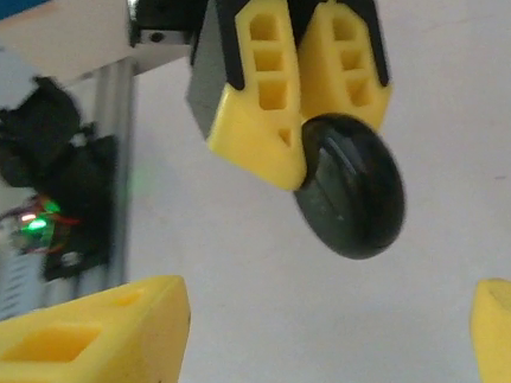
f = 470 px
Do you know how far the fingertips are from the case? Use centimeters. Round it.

5 centimeters

